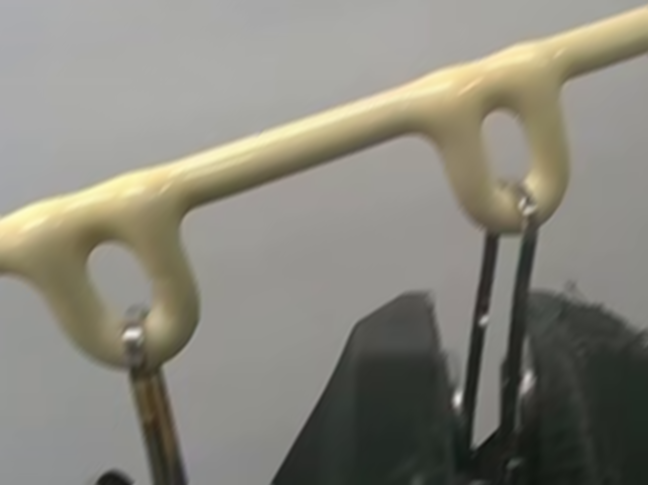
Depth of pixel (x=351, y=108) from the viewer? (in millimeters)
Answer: approximately 104 millimetres
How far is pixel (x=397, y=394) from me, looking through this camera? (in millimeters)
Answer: approximately 76 millimetres
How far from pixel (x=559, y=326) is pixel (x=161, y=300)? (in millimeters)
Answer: approximately 45 millimetres
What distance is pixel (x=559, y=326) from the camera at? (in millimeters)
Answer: approximately 85 millimetres
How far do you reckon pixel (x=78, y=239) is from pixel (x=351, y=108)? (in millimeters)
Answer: approximately 34 millimetres
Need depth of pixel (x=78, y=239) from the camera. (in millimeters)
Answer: approximately 101 millimetres
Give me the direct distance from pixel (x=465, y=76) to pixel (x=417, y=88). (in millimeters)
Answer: approximately 6 millimetres
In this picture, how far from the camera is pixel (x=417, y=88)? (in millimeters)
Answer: approximately 101 millimetres
